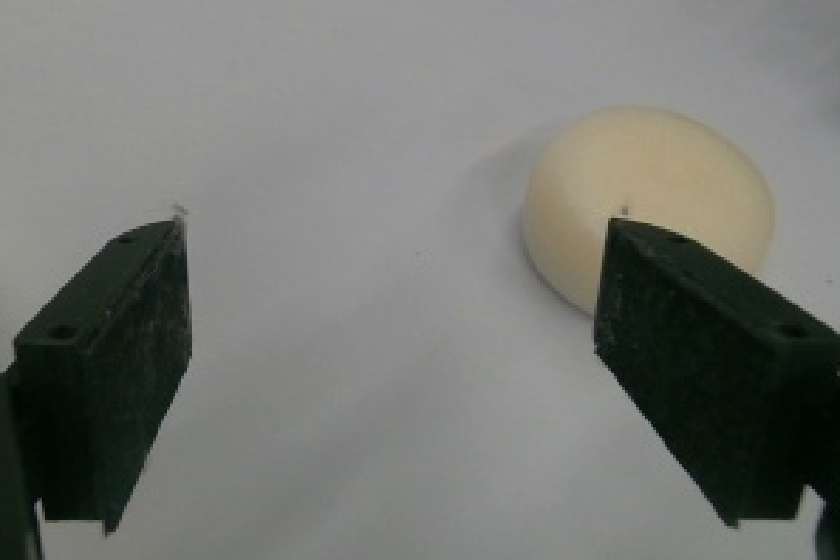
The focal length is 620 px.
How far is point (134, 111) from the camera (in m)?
0.234
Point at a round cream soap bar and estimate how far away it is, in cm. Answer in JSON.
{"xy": [640, 165], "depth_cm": 17.5}
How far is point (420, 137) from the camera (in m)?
0.229
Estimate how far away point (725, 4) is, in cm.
28.1
